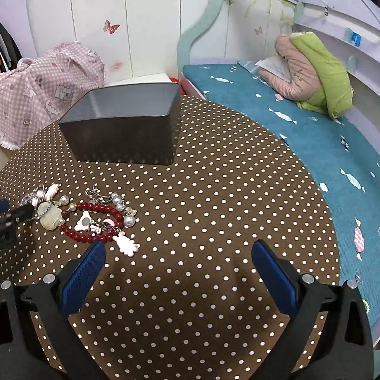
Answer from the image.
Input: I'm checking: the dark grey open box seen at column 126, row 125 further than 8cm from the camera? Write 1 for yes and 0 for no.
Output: 1
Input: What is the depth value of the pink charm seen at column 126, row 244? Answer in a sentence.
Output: The picture puts the pink charm seen at column 126, row 244 at a depth of 15.1cm.
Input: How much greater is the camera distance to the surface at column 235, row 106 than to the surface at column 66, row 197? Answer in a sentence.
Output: Measured from the camera, the surface at column 235, row 106 sits behind the surface at column 66, row 197 by 66.6cm.
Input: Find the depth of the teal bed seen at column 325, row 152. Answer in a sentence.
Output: From the lens, the teal bed seen at column 325, row 152 is about 67.5cm away.
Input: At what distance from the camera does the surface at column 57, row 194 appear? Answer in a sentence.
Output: The surface at column 57, row 194 is at a depth of 18.5cm.
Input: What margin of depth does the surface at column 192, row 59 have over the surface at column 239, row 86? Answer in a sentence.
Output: Measured from the camera, the surface at column 192, row 59 sits behind the surface at column 239, row 86 by 18.7cm.
